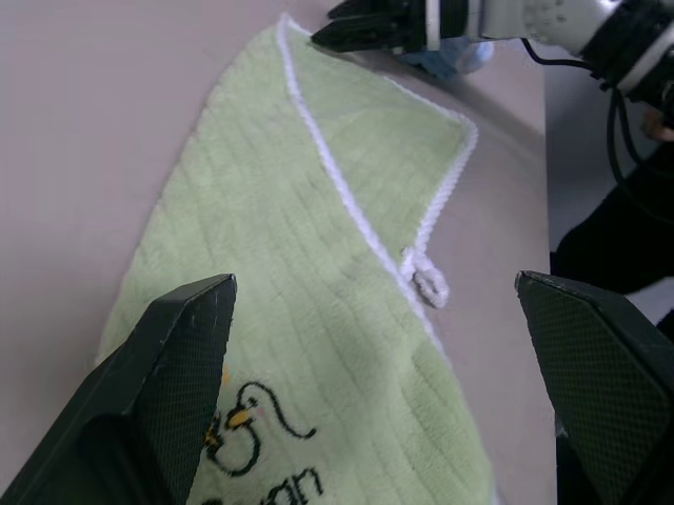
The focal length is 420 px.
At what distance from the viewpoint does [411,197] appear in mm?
282

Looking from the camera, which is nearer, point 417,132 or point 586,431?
point 586,431

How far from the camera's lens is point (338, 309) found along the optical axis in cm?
19.5

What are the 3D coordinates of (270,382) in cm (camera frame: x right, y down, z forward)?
(-2.6, 5.0, 16.1)

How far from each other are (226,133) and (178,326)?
0.678 ft

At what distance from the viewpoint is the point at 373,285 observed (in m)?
0.21

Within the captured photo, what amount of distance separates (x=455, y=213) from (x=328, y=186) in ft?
0.32

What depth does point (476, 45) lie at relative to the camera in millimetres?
390

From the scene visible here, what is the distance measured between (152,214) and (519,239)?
9.71 inches

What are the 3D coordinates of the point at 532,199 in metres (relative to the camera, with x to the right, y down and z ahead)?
(0.167, -0.047, 0.353)

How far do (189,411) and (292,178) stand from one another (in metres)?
0.19

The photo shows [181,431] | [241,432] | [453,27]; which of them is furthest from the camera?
[453,27]

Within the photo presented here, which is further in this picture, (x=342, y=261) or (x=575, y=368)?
(x=342, y=261)

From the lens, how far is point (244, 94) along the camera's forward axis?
0.951 ft

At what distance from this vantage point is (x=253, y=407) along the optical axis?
15.2cm

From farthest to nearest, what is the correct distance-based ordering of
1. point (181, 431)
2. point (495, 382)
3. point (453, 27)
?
1. point (453, 27)
2. point (495, 382)
3. point (181, 431)

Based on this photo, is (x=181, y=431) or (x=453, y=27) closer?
(x=181, y=431)

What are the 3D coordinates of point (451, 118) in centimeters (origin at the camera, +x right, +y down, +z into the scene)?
(10.7, -12.9, 39.1)

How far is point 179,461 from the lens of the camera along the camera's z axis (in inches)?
2.70

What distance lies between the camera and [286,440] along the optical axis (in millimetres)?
151

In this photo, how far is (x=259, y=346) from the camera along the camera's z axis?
169mm

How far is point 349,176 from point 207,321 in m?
0.20

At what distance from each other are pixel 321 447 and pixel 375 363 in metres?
0.05
